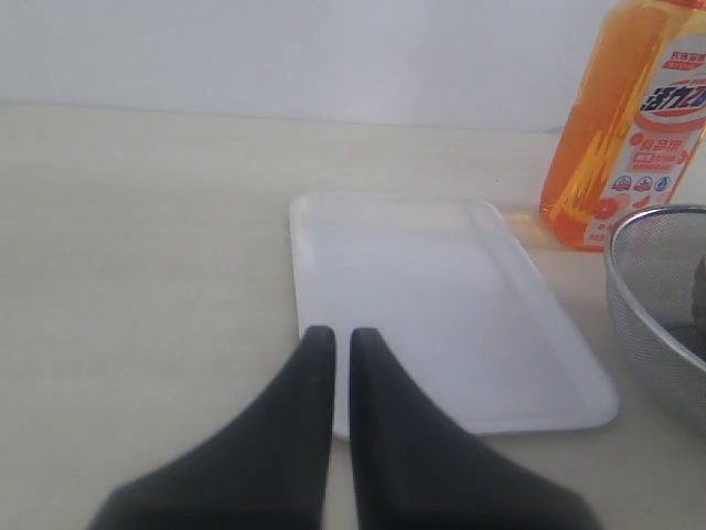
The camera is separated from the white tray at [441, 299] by 0.410 meters.
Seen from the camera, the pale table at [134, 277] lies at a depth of 0.401 meters.
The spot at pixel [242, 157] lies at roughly 0.575 meters from the camera.
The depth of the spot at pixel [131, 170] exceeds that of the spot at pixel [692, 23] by 0.172 meters.
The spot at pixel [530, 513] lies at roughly 0.052 meters from the camera.
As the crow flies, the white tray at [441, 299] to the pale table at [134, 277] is 0.229 meters.
